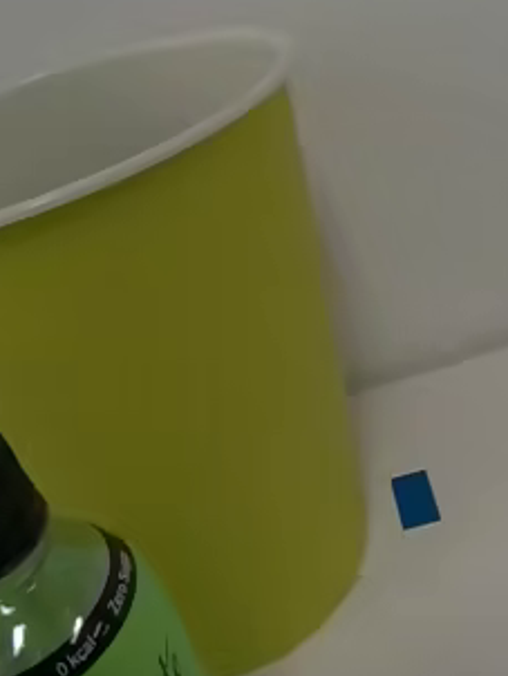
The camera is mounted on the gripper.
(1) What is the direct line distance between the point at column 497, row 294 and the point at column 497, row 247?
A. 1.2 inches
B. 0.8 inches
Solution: A. 1.2 inches
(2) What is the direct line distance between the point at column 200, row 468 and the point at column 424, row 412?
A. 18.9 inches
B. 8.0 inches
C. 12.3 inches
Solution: B. 8.0 inches
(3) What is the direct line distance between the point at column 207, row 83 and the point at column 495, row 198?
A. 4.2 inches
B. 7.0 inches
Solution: B. 7.0 inches
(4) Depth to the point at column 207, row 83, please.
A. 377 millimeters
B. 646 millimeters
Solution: A. 377 millimeters
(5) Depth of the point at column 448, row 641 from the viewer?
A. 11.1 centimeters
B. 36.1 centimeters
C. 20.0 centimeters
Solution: B. 36.1 centimeters
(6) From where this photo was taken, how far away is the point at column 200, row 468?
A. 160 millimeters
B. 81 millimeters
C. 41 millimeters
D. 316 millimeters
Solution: D. 316 millimeters
